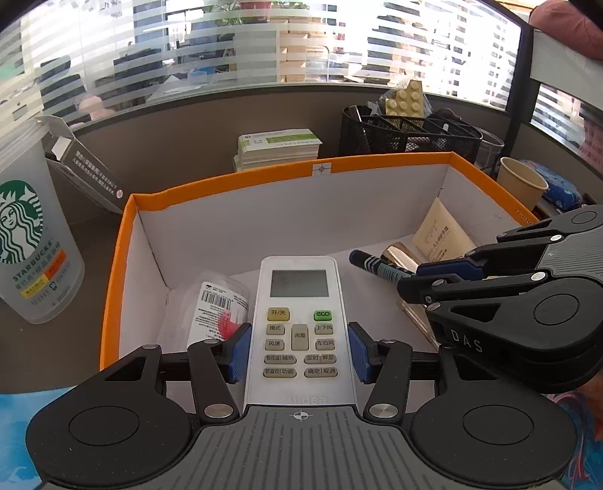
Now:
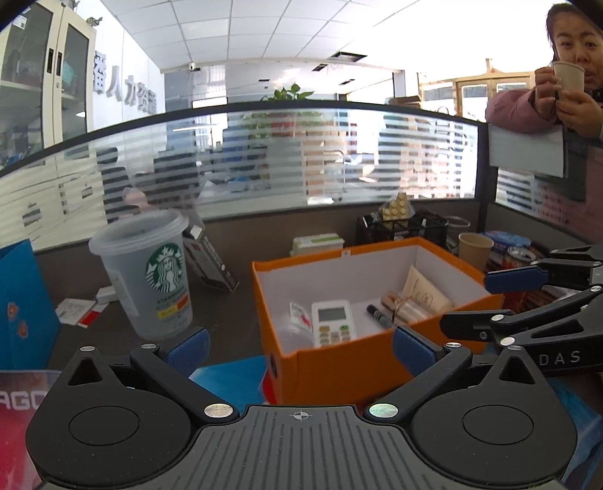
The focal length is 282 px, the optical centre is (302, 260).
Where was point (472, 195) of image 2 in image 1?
[502, 107]
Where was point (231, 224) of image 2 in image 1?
[138, 122]
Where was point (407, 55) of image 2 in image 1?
out of view
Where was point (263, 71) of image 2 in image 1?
out of view
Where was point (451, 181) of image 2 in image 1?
[477, 81]
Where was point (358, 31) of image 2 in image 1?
out of view
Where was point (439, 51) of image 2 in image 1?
out of view
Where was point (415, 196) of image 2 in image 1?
[433, 90]
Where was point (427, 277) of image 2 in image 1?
[460, 223]
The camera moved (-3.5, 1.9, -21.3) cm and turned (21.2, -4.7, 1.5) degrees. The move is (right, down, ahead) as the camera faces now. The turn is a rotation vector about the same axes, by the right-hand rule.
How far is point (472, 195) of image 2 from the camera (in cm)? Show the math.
In image 1: (502, 107)
Lens distortion: too large to triangulate
Depth by eye ≈ 66.3 cm
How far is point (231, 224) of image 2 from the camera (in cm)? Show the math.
In image 1: (138, 122)
Lens distortion: too large to triangulate
Depth by eye ≈ 53.3 cm
